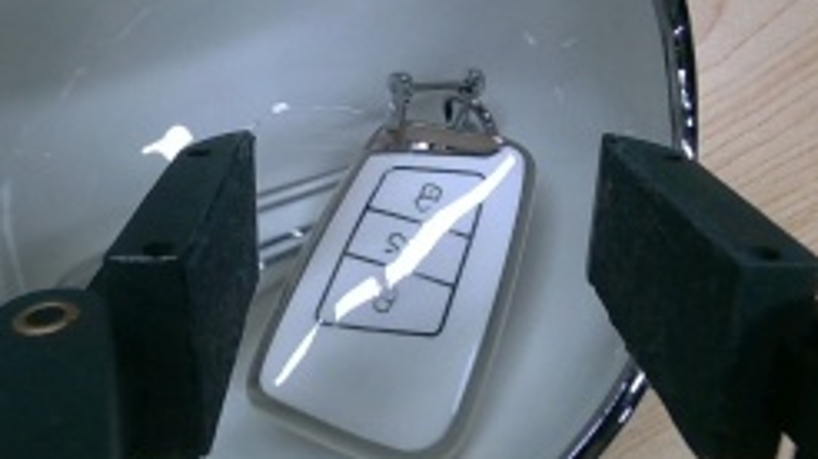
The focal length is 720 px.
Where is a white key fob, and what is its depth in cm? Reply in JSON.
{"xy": [384, 334], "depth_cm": 13.0}
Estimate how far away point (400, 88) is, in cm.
15.3
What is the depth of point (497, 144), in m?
0.148
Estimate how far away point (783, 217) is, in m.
0.188
